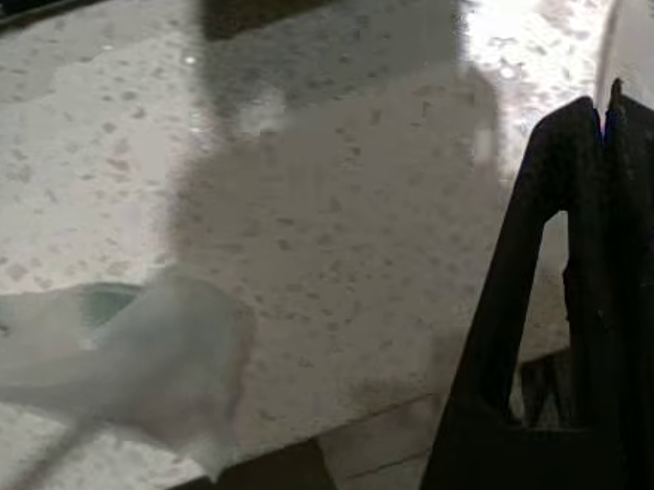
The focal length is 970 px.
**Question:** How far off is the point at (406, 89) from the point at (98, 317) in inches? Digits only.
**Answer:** 4.1

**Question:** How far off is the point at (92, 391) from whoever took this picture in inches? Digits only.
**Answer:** 10.6

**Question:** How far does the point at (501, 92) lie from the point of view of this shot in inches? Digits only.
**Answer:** 10.6

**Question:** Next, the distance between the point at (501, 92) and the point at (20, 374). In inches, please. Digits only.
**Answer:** 5.8

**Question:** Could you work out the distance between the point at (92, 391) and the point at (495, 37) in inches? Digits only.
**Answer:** 5.6

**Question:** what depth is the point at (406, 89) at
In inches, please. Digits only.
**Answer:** 10.7

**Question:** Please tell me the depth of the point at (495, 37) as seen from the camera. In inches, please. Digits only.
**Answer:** 10.5

